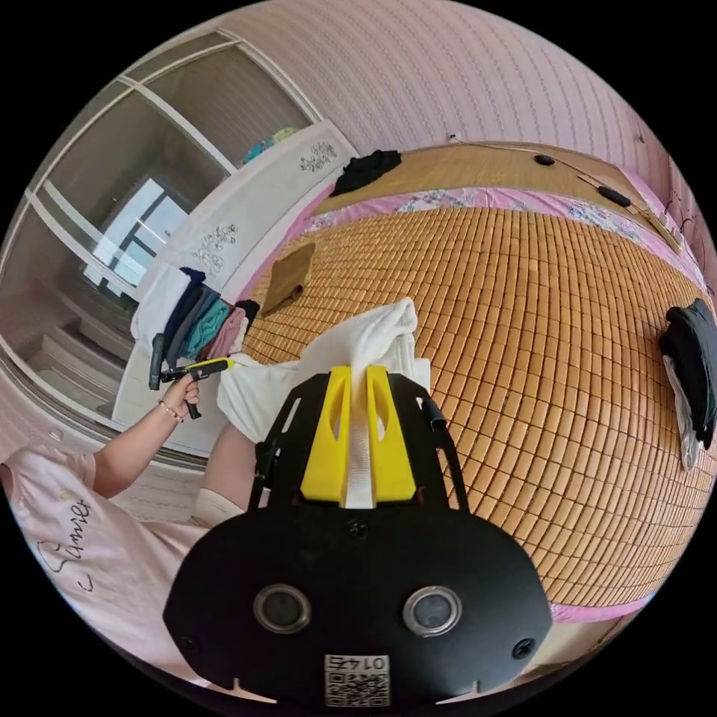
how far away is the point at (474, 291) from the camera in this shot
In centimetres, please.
About 42.5 centimetres.
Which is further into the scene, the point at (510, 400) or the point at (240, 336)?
The point at (240, 336).
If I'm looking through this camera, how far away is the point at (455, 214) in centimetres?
About 56.4 centimetres.
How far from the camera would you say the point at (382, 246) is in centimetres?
About 66.1 centimetres.
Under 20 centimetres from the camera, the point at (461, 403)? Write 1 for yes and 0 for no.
0
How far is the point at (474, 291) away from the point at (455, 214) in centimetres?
About 37.5 centimetres.
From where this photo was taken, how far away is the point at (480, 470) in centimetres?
About 28.3 centimetres.
